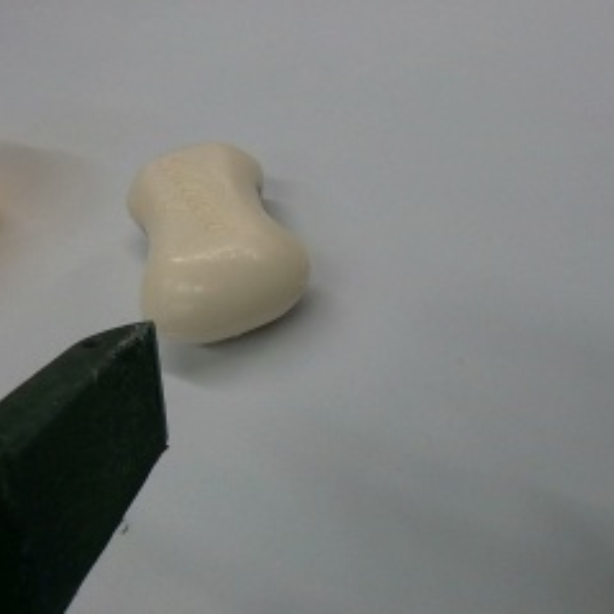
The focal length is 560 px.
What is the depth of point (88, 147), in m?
0.283
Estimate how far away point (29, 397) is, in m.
0.067
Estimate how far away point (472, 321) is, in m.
0.165
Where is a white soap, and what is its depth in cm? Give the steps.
Position in the image: (226, 262)
Edges: (148, 258), (280, 225)
Span in pixels = sqrt((280 - 148)**2 + (258 - 225)**2) = 136 px
Real span ~ 4.0 cm
Depth = focal length * real span / span in pixels = 560 * 4.0 / 136 = 16.5 cm
